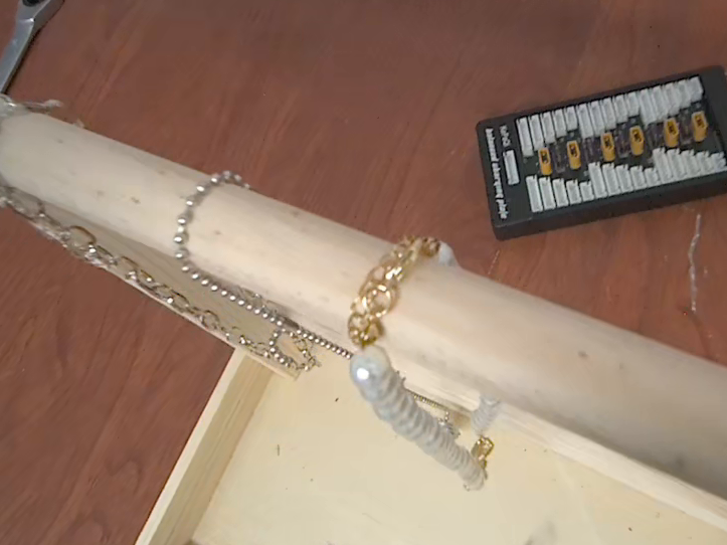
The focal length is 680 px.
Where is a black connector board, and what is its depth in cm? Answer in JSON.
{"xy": [633, 148], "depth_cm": 37.2}
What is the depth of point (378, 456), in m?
0.350
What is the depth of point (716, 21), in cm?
41.3
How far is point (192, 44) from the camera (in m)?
0.503
